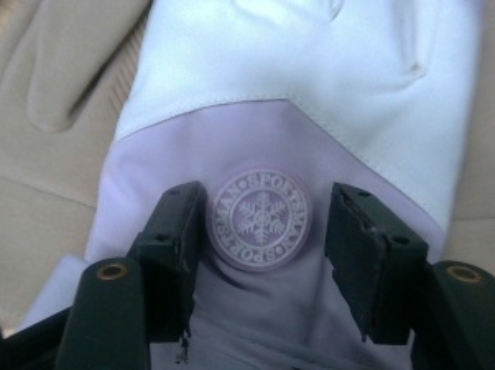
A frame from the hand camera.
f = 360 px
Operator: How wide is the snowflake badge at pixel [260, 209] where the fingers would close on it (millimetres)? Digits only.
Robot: 27
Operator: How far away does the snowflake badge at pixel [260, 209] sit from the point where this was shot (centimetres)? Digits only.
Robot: 9.8
